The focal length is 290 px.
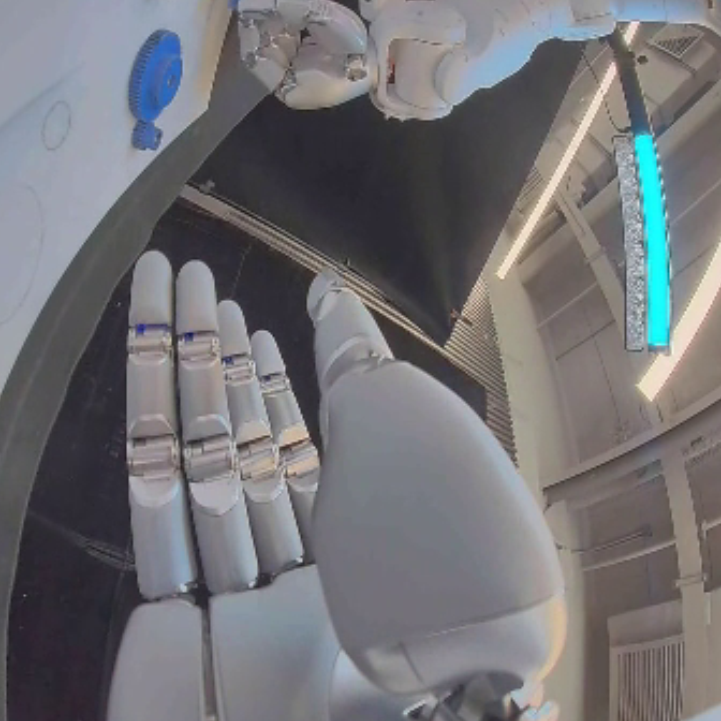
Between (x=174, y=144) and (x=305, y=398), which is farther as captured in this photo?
(x=305, y=398)

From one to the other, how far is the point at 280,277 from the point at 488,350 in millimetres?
1434

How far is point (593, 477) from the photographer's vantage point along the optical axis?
61.18 inches

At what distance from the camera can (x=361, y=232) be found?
1177 millimetres

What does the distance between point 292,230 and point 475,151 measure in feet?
2.718

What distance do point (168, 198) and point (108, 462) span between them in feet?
1.771

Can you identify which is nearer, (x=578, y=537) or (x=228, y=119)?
(x=228, y=119)

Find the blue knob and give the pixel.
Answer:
(153, 71)

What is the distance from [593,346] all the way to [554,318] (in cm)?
49.3

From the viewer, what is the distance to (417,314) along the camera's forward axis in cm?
138.8

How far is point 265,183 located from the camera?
0.995 metres

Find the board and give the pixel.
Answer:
(7, 239)

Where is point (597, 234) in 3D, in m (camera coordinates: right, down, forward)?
(2.336, -1.041, 2.224)

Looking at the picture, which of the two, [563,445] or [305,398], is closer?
[305,398]

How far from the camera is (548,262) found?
282.3cm

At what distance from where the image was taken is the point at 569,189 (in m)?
2.637

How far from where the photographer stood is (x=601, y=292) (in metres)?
2.283

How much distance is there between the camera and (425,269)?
1.320 m

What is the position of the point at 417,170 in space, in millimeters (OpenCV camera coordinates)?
(234, -632, 1101)
